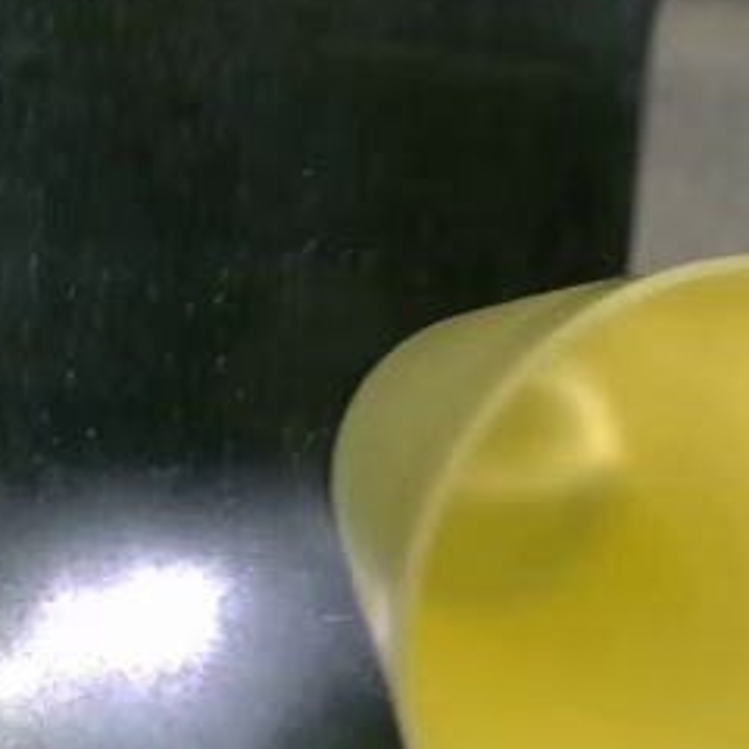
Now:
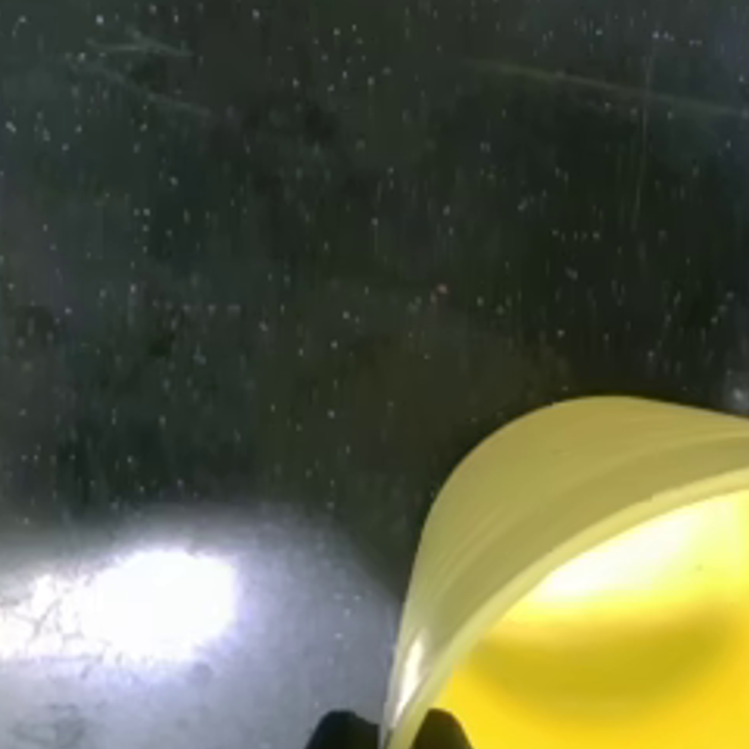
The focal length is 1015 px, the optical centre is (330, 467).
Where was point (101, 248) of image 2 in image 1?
[1, 228]
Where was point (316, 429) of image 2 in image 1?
[210, 377]
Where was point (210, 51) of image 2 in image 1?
[83, 50]
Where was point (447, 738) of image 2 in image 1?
on the gripper
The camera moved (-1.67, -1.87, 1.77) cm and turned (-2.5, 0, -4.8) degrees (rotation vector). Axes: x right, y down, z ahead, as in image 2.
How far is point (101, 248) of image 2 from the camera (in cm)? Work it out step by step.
Match in image 1: (1, 228)
Lens distortion: small
Corrected for the turn = (1, 228) rotated by (2.5, 0, 4.8) degrees = (20, 154)
Disparity in y = 154 - 248 = -94 px
Pixels from centre = 154 - 467 = -313 px
Depth = (focal length * move down - pixels from centre * move ahead) / disparity = (1015 * (-1.87) - (-313) * 1.77) / (-94) = (-1898.05 - (-554.01)) / (-94) = -1344.04 / (-94) = 14.3 cm
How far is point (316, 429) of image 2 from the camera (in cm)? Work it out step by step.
Match in image 1: (210, 377)
Lens distortion: small
Corrected for the turn = (210, 377) rotated by (2.5, 0, 4.8) degrees = (219, 322)
Disparity in y = 322 - 429 = -107 px
Pixels from centre = 322 - 467 = -145 px
Depth = (focal length * move down - pixels from centre * move ahead) / disparity = (1015 * (-1.87) - (-145) * 1.77) / (-107) = (-1898.05 - (-256.65)) / (-107) = -1641.4 / (-107) = 15.3 cm
